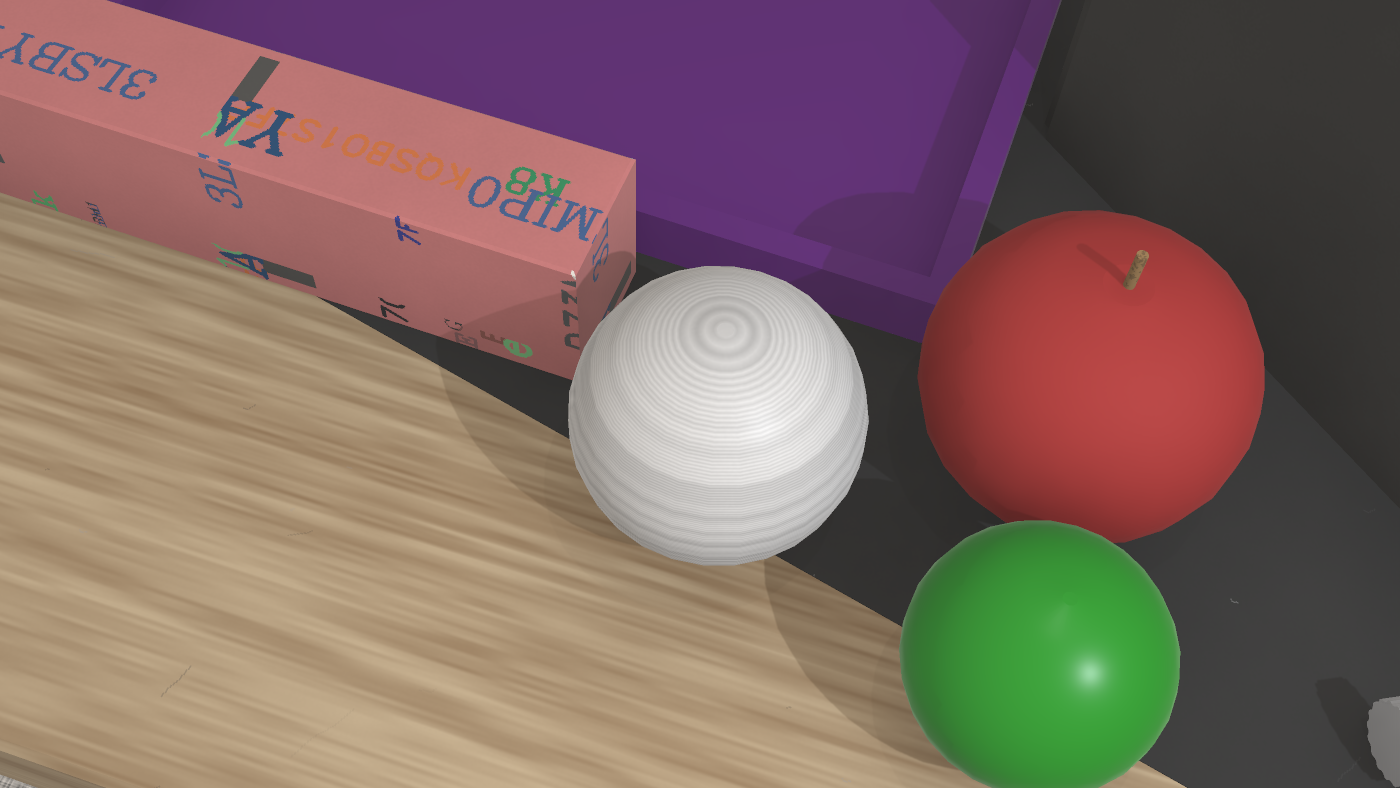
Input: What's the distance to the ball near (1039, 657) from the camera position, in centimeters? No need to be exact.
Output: 29 centimeters
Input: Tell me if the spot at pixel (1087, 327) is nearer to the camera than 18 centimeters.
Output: no
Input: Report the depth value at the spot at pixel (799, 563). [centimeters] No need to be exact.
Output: 36 centimeters
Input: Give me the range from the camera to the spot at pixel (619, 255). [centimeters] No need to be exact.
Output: 38 centimeters
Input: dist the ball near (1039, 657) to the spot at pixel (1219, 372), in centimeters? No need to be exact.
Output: 7 centimeters
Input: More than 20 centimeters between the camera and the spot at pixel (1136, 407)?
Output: yes
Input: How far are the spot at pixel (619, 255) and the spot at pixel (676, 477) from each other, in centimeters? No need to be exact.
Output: 9 centimeters
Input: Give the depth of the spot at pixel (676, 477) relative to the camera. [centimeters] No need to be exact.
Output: 31 centimeters
